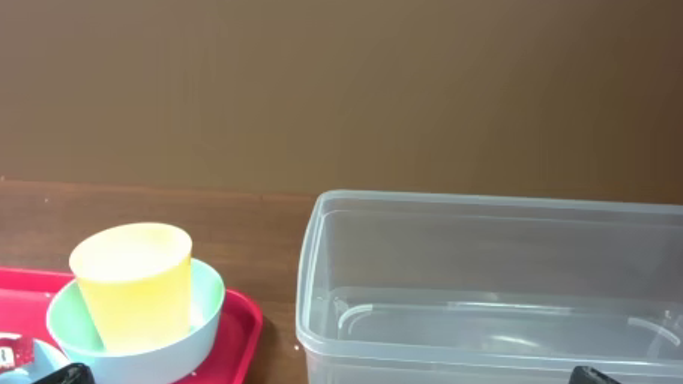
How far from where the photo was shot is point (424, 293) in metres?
0.42

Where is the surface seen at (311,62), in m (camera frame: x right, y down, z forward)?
(-0.034, -0.148, 0.562)

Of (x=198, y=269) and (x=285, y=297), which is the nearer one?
(x=198, y=269)

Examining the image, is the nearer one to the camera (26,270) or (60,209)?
(26,270)

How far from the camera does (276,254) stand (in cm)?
48.6

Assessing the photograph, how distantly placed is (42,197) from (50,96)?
0.411 feet

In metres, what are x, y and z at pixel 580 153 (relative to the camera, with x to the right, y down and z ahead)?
(0.283, -0.045, 0.585)

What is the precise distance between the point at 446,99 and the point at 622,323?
29.5 centimetres

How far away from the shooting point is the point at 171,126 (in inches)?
23.77

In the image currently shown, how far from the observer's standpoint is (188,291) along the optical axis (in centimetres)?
32.5

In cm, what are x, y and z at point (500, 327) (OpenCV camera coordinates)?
(12.8, 11.0, 39.2)

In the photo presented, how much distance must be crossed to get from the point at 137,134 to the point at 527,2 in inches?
18.87

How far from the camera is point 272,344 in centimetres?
36.7

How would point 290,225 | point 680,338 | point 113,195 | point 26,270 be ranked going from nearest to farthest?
point 680,338
point 26,270
point 290,225
point 113,195

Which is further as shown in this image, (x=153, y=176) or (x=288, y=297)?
(x=153, y=176)

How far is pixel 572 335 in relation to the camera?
384mm

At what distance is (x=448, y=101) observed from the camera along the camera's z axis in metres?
0.57

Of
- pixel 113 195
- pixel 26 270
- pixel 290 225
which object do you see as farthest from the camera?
pixel 113 195

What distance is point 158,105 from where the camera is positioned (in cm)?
59.4

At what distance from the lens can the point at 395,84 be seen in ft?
1.86

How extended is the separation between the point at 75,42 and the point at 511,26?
496 mm

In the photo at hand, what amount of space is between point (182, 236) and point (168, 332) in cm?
6.4

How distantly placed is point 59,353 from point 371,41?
1.391 feet
